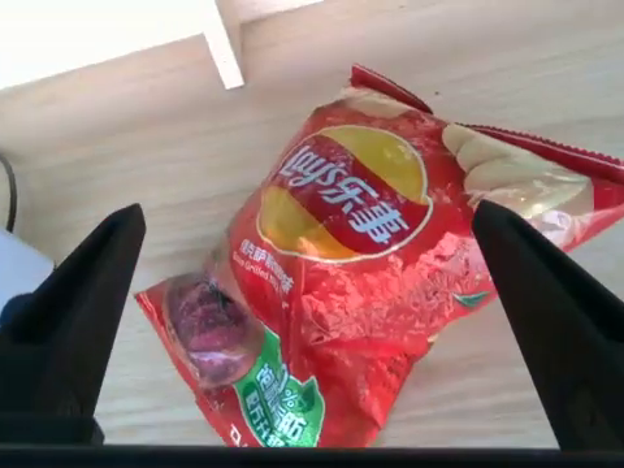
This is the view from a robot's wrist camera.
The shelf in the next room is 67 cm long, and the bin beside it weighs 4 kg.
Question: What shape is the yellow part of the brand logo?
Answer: Roughly round

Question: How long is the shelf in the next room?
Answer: 67 cm

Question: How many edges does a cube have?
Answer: 12 edges

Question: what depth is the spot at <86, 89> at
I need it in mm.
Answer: ~422 millimeters

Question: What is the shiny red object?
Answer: It is a bag of Lay's potato chips.

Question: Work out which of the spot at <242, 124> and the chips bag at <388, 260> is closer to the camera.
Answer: the chips bag at <388, 260>

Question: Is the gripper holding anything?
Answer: No, its fingers are open and don't appear to be holding anything.

